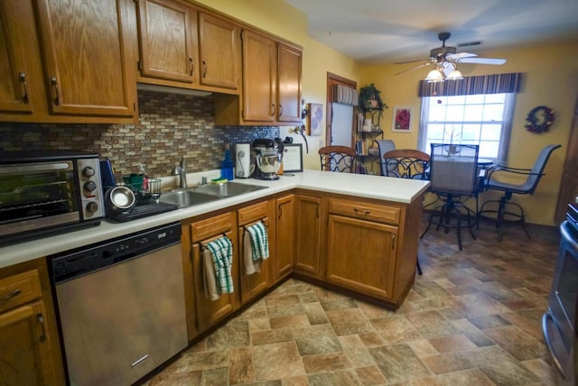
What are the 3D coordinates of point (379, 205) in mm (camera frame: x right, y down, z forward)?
(629, 84, 2100)

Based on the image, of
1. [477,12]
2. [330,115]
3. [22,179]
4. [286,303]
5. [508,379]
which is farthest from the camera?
[330,115]

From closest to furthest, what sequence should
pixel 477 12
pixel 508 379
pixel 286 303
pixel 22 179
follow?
pixel 22 179 → pixel 508 379 → pixel 286 303 → pixel 477 12

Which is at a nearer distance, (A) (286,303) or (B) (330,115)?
(A) (286,303)

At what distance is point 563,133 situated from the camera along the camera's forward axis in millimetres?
3836

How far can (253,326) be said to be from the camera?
6.74ft

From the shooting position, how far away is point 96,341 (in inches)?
52.4

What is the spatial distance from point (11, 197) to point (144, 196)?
2.05ft

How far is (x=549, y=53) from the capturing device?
3.79 metres

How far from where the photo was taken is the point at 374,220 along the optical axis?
2137mm

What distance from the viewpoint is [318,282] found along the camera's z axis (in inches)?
101

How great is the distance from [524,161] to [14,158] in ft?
16.9

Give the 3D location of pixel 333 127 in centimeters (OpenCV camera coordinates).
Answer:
(65, -95, 440)

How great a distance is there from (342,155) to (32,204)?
9.37ft

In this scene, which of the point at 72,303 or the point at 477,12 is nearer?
the point at 72,303

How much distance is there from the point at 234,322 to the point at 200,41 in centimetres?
188

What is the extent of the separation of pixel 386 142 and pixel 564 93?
2160 mm

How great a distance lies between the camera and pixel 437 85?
4.48 meters

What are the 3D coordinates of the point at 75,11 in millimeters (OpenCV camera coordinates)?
(-961, -819, 1364)

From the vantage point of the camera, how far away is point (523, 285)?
262 cm

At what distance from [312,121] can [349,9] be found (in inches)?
51.8

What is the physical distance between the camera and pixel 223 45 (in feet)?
6.89

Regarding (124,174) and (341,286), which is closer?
(124,174)
